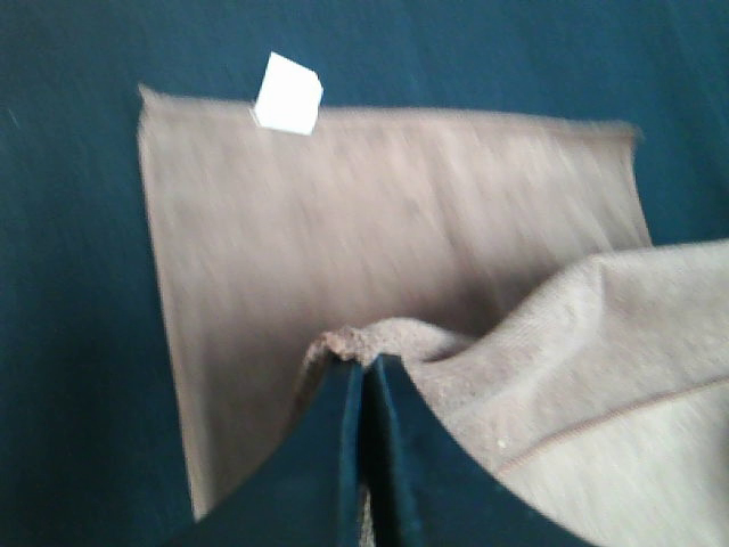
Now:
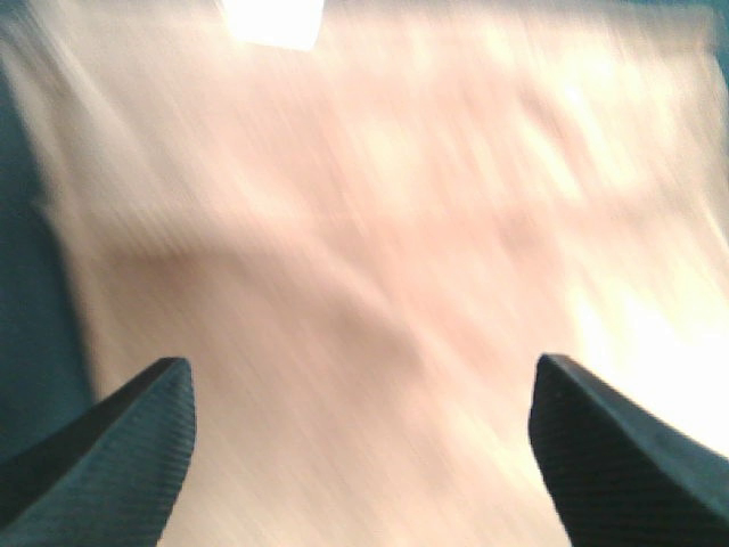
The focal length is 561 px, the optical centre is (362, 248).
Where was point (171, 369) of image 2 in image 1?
on the gripper
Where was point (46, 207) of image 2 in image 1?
[154, 263]
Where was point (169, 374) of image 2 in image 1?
on the gripper
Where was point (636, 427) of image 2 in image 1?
on the gripper
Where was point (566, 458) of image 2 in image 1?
on the gripper
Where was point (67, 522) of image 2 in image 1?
on the gripper
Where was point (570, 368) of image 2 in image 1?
on the gripper
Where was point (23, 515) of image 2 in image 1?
on the gripper
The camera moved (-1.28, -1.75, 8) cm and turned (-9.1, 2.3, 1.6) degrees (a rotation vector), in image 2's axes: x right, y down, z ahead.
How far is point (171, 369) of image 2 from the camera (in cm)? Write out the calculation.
In image 1: it moves with the camera, so can't triangulate
Depth by eye ≈ 10.7 cm
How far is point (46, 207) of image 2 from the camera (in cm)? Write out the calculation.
In image 1: (154, 263)
Lens distortion: small
With the camera's turn undone = (154, 263) rotated by (9.1, -2.3, -1.6) degrees = (125, 179)
Disparity in x = 125 − 46 = 79 px
Pixels from centre = 125 − 362 = -237 px
Depth = (focal length × move right − pixels from centre × move ahead) ÷ disparity = (561 × (-1.28) − (-237) × 8) ÷ 79 = (-718.08 − (-1896)) ÷ 79 = 1177.92 ÷ 79 = 14.9 cm
